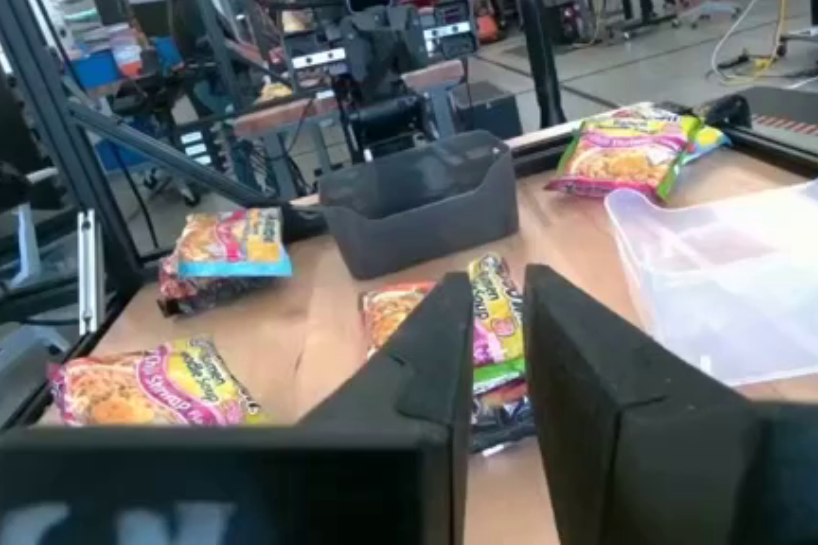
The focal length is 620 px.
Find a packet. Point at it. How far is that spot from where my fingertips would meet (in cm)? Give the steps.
Where the fingertips would meet: at (483, 308), depth ≈ 10.9 cm
Packet: at (169, 385), depth ≈ 37.1 cm
Ahead = object depth - fingertip depth = 37.1 - 10.9 = 26.2 cm
Right of the fingertips ≈ -16.4 cm
Down from the fingertips ≈ 9.2 cm
Distance = sqrt(ahead^2 + right^2 + down^2) = sqrt(26.2^2 + (-16.4)^2 + 9.2^2) = 32.2 cm
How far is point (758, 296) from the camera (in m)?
0.316
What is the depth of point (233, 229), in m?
0.659
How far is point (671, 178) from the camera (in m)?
0.595
